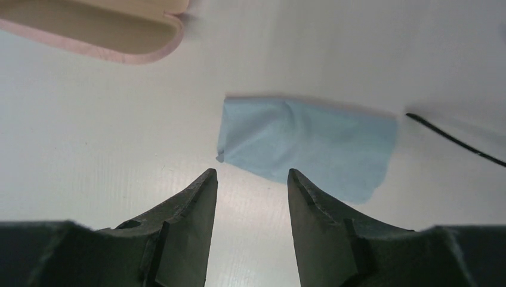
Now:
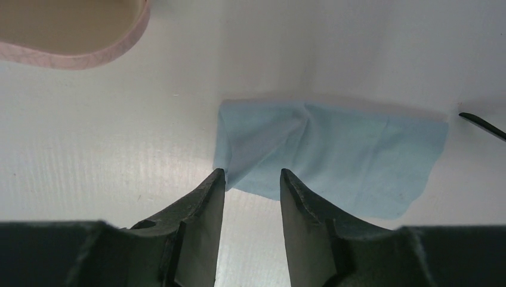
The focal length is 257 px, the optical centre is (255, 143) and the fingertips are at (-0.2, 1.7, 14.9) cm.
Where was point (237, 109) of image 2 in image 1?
[236, 104]
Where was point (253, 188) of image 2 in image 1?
[246, 166]
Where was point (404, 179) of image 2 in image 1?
[366, 167]
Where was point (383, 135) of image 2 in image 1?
[346, 129]
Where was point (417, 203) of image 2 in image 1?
[380, 190]
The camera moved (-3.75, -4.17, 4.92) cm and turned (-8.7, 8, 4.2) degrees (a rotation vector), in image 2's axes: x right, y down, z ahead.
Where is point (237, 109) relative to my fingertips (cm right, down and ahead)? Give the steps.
In image 1: (236, 104)
Lens distortion: small
With the camera's turn undone = (236, 104) rotated by (8.7, -8, -4.2) degrees = (193, 64)
Disparity in y = 64 − 109 = -45 px
Pixels from centre = 64 − 143 = -79 px
Depth = (focal length × move down − pixels from centre × move ahead) / disparity = (257 × (-4.17) − (-79) × 4.92) / (-45) = (-1071.69 − (-388.68)) / (-45) = -683.01 / (-45) = 15.2 cm
Right of the camera = (x − centre x) × depth / focal length = (237 − 255) × 15.2 / 257 = -1.1 cm
Down from the camera = (y − centre y) × depth / focal length = (109 − 143) × 15.2 / 257 = -2.0 cm
From the fingertips = (right, down, depth) − fingertips = (-1.1, -2.0, 15.2) − (-0.2, 1.7, 14.9) = (-0.9, -3.7, 0.3) cm
Would closing now pinch that exact spot? no
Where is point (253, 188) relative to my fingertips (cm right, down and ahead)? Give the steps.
In image 1: (246, 166)
Lens distortion: small
With the camera's turn undone = (246, 166) rotated by (8.7, -8, -4.2) degrees = (210, 129)
Disparity in y = 129 − 188 = -59 px
Pixels from centre = 129 − 143 = -14 px
Depth = (focal length × move down − pixels from centre × move ahead) / disparity = (257 × (-4.17) − (-14) × 4.92) / (-59) = (-1071.69 − (-68.88)) / (-59) = -1002.81 / (-59) = 17.0 cm
Right of the camera = (x − centre x) × depth / focal length = (253 − 255) × 17.0 / 257 = -0.1 cm
Down from the camera = (y − centre y) × depth / focal length = (188 − 143) × 17.0 / 257 = 3.0 cm
From the fingertips = (right, down, depth) − fingertips = (-0.1, 3.0, 17.0) − (-0.2, 1.7, 14.9) = (0.1, 1.3, 2.1) cm
Would closing now pinch that exact spot? no
